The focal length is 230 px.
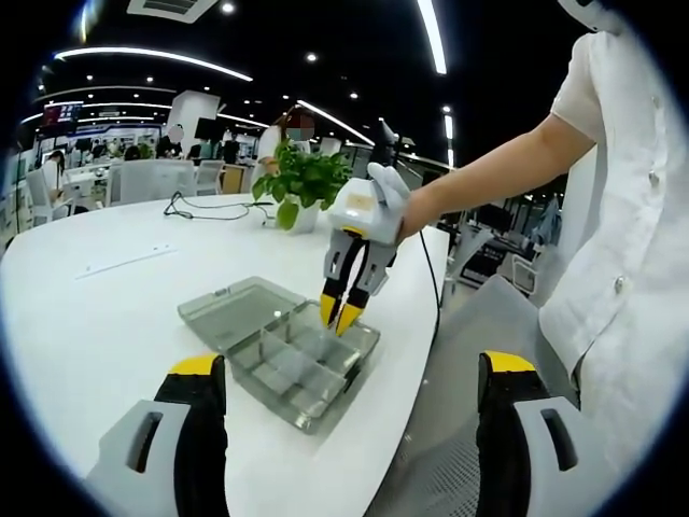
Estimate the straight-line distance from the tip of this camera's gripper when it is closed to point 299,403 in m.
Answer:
0.144

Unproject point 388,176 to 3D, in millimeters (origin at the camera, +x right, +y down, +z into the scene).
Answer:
(35, -74, 196)

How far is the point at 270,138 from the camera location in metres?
1.271

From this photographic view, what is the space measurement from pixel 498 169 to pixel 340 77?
439.1cm

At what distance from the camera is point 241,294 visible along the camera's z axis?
328 mm

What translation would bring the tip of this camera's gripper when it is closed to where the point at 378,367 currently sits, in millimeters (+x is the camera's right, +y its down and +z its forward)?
(37, 94, 170)

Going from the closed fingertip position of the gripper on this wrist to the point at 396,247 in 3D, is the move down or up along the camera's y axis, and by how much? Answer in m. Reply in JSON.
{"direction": "up", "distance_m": 0.071}

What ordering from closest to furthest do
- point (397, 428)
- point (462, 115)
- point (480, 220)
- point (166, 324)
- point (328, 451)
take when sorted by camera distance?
point (328, 451) → point (397, 428) → point (166, 324) → point (480, 220) → point (462, 115)

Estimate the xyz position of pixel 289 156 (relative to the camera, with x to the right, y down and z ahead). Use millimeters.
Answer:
(-201, -336, 686)

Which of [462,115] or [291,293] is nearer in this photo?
[291,293]

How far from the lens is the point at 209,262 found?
42.7 cm

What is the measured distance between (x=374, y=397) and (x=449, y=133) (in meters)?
5.379

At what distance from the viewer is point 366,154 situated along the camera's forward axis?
4.987 metres

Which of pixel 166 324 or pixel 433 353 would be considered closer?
pixel 166 324

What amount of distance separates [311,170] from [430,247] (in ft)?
2.263

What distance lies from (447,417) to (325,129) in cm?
597.8

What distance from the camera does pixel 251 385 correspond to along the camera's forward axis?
0.186 metres

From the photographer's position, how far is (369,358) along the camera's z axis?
0.986ft

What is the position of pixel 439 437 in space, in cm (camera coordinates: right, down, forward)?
(9.7, 19.4, 17.2)

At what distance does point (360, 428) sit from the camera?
19.1cm

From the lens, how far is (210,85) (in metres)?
3.252

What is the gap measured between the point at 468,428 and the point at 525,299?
19.7cm

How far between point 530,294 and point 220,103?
687.9 cm

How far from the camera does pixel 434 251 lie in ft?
3.285

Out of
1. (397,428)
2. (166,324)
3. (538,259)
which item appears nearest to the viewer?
(397,428)

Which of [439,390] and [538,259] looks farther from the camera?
[538,259]

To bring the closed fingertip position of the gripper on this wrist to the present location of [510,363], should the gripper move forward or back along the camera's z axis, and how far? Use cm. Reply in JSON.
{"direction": "back", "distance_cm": 3.7}
